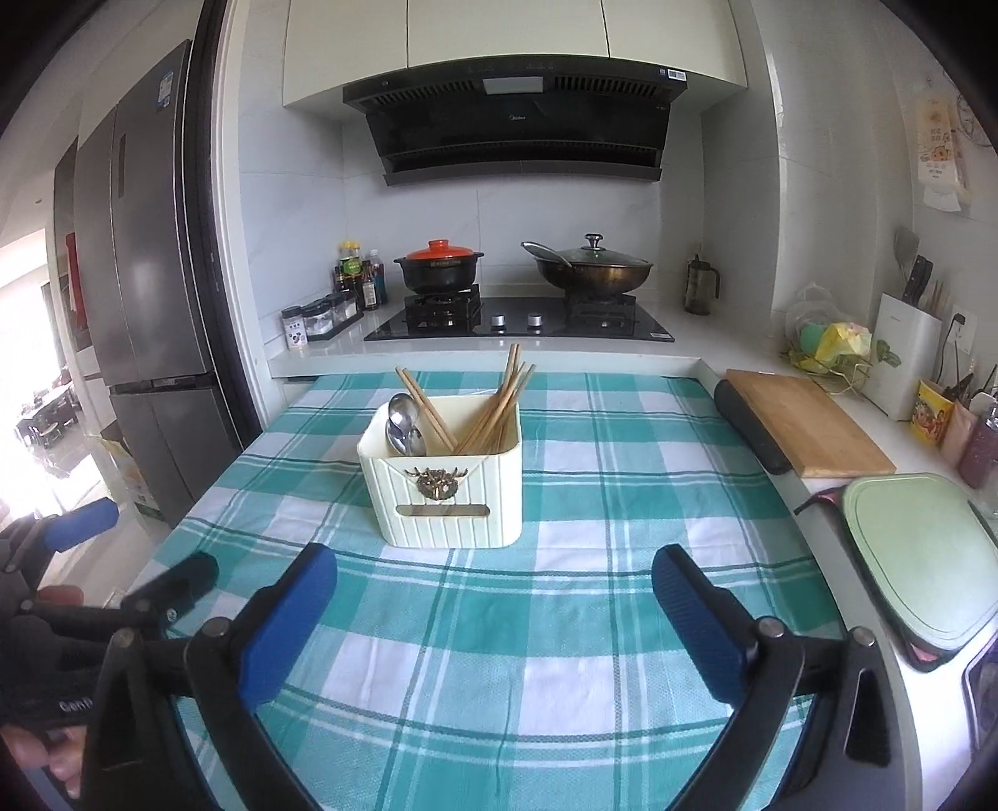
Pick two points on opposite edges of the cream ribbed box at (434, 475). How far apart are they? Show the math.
Real size ~ 15.6 cm
Endpoints: (364, 475), (521, 475)
Size in the image = 521 - 364 = 157 px
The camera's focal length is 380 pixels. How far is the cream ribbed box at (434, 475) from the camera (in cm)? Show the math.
Distance = focal length * real size / size in the image = 380 * 15.6 / 157 = 37.8 cm
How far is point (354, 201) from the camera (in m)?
1.150
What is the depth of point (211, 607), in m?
0.319
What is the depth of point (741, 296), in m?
0.866
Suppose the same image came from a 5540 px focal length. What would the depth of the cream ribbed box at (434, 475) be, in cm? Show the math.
Distance = focal length * real size / size in the image = 5540 * 15.6 / 157 = 550.5 cm
